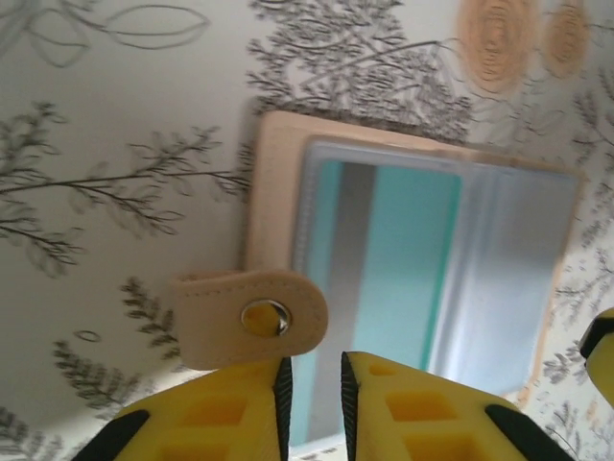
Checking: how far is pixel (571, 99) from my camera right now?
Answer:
Around 15.7 centimetres.
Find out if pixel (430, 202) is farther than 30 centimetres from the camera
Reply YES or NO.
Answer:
NO
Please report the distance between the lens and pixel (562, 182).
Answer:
Somewhere near 16.8 centimetres.
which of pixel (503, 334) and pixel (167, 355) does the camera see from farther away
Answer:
That's pixel (503, 334).
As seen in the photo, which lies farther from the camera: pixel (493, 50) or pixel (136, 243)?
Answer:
I'd go with pixel (493, 50).
